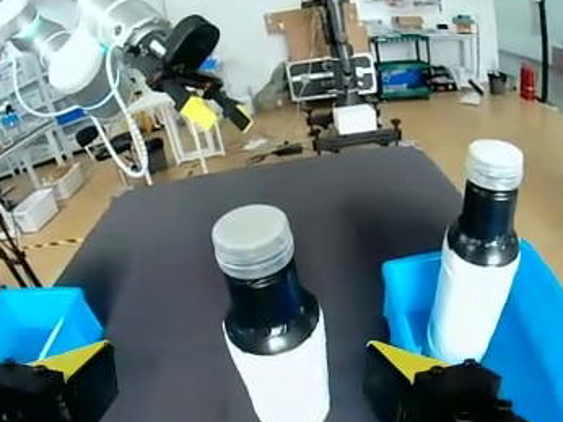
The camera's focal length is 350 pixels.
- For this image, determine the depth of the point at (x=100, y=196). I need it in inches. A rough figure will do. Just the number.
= 105
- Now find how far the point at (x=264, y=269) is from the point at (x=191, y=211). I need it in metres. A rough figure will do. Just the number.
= 0.47
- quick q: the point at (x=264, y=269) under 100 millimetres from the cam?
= No
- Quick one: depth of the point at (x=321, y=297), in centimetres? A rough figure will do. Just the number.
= 39
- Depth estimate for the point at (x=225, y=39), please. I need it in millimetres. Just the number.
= 3766
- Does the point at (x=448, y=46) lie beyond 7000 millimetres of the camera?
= No
